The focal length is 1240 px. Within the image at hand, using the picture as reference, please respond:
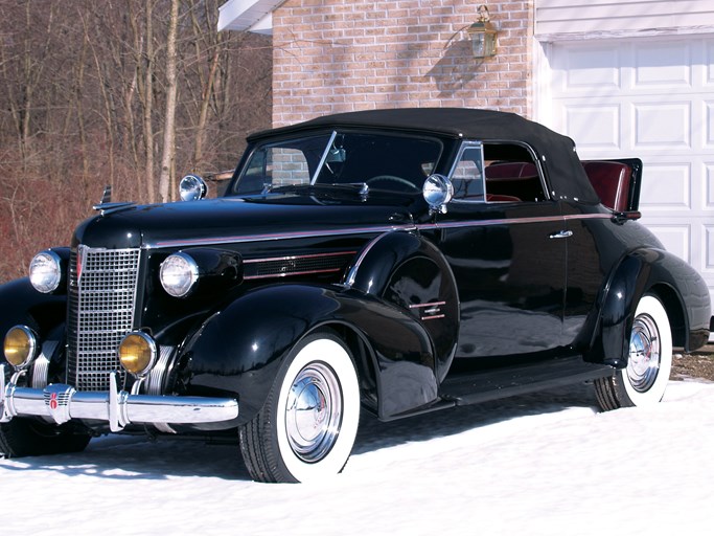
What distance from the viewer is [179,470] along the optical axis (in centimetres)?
609

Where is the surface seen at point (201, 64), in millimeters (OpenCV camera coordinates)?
(-4083, -5330, 32531)

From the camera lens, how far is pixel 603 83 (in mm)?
11812

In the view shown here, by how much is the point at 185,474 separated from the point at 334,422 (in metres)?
0.77

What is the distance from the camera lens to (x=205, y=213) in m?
6.13

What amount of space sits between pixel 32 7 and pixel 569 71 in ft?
57.5

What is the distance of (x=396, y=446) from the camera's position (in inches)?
264

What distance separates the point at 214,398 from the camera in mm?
5371

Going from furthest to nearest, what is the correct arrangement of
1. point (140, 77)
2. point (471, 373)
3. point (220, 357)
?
point (140, 77) > point (471, 373) > point (220, 357)

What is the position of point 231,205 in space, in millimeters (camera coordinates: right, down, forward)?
(-653, -324, 6461)

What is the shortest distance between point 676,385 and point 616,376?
1.22 meters

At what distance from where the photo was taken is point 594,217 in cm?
793

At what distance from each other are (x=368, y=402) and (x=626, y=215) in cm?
295

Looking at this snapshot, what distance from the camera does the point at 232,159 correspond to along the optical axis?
30.7m

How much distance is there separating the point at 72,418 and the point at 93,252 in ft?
2.54

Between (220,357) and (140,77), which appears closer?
(220,357)

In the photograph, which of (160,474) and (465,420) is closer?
(160,474)

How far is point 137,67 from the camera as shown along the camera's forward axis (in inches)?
866

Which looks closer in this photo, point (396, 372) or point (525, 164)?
point (396, 372)

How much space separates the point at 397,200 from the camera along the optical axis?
6.83 metres

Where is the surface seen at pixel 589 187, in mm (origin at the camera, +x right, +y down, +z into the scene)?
(1518, -523, 8117)

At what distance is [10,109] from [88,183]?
5.96 metres

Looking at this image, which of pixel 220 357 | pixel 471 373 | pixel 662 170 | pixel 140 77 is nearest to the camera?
pixel 220 357
